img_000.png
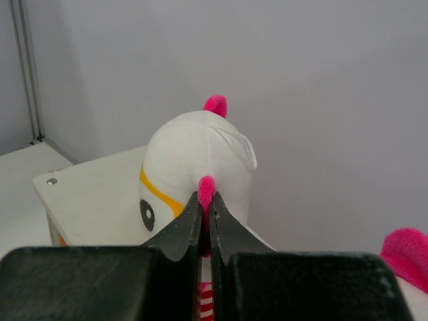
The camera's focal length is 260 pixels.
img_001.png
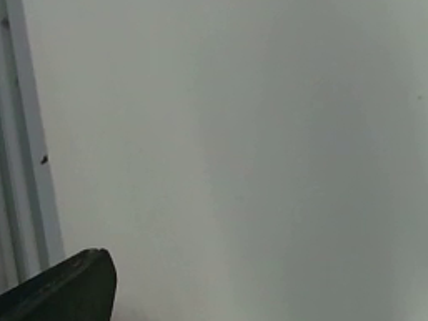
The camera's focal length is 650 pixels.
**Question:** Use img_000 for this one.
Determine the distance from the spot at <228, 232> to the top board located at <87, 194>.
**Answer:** 12.0 inches

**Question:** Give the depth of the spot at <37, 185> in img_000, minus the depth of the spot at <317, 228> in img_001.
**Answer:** -3.7 inches

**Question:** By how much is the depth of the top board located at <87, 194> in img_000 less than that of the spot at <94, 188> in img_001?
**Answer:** 5.4 inches

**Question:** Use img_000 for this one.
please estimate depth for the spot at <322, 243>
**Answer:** 20.6 inches

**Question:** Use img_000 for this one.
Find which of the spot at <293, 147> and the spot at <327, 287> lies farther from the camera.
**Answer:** The spot at <293, 147>

